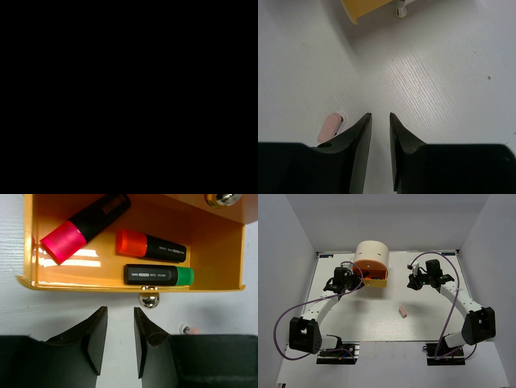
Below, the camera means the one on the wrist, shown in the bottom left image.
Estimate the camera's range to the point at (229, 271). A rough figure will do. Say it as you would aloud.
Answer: One hundred ninety-three millimetres
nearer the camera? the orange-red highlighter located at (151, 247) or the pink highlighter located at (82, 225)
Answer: The pink highlighter
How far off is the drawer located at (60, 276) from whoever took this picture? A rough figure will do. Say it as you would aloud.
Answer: One hundred sixty-two millimetres
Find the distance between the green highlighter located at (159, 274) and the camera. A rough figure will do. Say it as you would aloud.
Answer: One hundred ninety-seven millimetres
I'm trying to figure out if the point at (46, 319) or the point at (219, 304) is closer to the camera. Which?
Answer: The point at (46, 319)
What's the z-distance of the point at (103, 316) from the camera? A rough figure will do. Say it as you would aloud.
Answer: One hundred sixteen millimetres
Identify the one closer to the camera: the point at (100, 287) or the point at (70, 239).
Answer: The point at (70, 239)
